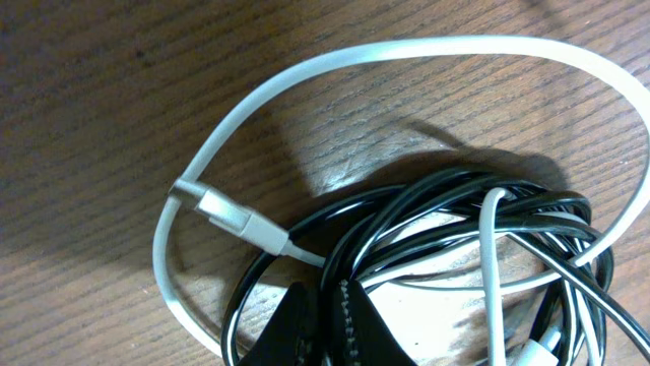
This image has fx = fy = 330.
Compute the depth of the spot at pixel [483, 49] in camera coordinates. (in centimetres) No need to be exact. 8
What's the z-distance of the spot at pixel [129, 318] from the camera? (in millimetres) 96
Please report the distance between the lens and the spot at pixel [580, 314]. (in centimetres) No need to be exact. 11
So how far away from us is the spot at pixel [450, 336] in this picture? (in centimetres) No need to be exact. 12
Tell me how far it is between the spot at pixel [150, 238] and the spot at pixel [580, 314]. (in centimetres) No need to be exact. 14
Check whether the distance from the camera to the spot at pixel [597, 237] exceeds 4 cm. Yes
